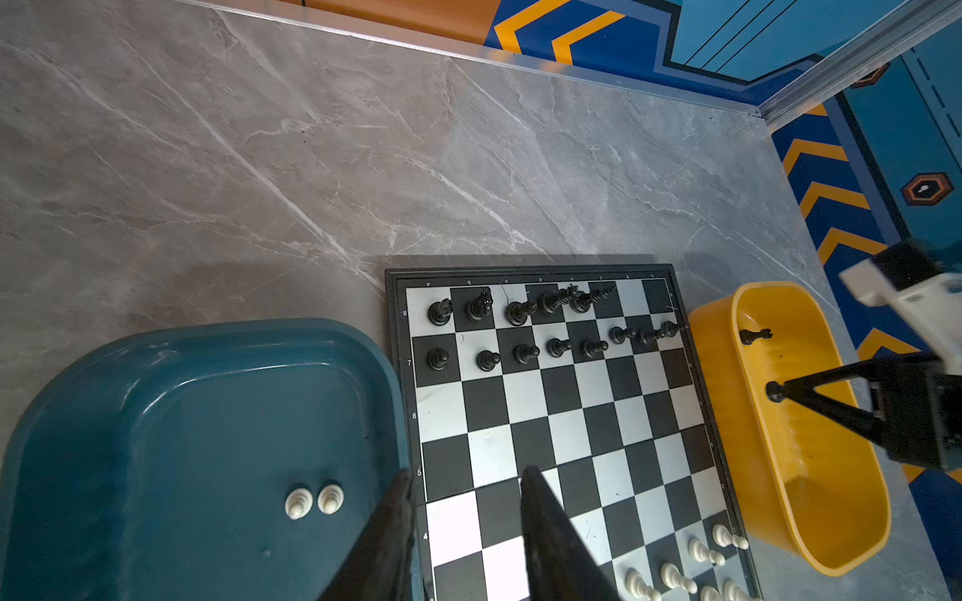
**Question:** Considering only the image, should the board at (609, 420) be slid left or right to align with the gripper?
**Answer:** left

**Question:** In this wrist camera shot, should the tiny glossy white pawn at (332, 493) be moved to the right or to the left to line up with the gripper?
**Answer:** right

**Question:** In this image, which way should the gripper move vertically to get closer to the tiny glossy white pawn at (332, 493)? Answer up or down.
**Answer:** down

